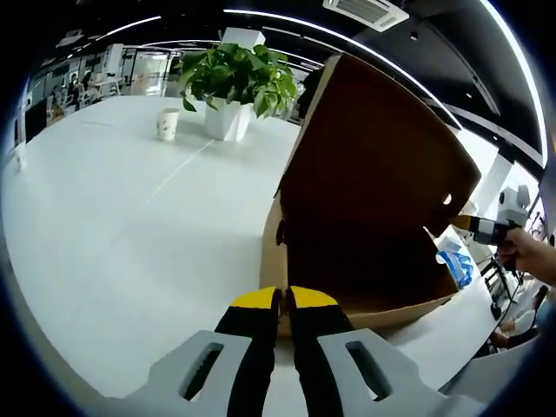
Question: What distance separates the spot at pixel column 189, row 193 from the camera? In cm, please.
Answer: It's roughly 29.0 cm from the lens.

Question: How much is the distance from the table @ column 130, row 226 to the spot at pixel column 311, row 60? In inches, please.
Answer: I get 272.1 in.

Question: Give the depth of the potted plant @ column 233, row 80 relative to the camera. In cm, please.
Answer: It's about 35.9 cm away.

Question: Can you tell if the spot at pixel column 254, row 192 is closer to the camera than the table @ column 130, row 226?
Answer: no

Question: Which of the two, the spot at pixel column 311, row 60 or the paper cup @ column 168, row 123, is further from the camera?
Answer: That's the spot at pixel column 311, row 60.

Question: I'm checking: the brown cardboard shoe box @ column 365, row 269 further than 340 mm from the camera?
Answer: no

